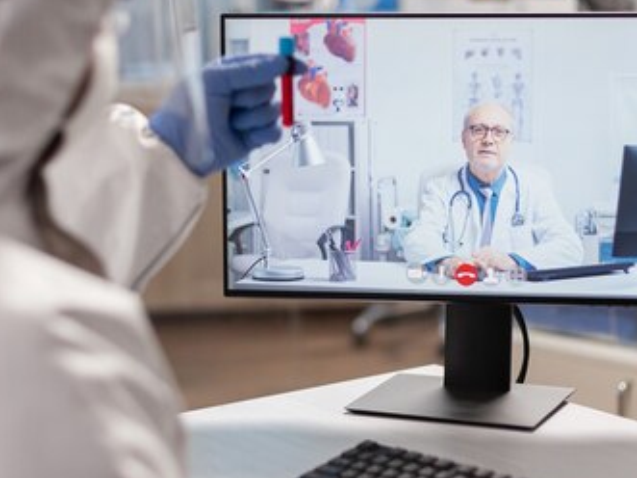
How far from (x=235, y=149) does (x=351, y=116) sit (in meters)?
0.14

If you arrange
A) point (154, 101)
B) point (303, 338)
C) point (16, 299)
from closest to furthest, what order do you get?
point (16, 299)
point (154, 101)
point (303, 338)

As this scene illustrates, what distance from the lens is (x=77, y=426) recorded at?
35.6 inches

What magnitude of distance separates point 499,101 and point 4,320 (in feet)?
3.07

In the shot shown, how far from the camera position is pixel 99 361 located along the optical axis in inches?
37.3

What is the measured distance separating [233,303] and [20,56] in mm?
3843

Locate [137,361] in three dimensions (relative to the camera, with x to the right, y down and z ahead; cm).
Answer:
(-12, 8, 101)

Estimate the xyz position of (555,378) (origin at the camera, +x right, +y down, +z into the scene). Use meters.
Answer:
(0.50, 0.30, 3.19)

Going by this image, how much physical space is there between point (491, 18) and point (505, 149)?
0.50 feet

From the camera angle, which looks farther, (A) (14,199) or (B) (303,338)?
(B) (303,338)

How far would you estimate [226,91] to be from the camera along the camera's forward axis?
5.74 feet

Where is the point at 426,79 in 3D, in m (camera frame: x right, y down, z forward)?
(0.13, -0.19, 1.76)

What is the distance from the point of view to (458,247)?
1768 mm

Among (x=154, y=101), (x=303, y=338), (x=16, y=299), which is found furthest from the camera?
(x=303, y=338)

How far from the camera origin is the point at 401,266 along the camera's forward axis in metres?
1.79

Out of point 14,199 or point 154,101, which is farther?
point 154,101

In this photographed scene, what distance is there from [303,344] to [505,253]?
3.12 m

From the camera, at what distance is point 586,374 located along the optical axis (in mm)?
3152

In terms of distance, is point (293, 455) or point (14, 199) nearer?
point (14, 199)

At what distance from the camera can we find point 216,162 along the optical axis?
5.87 feet

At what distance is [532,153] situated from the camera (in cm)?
173

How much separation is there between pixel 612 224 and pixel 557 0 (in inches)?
70.5

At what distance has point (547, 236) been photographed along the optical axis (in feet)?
5.72
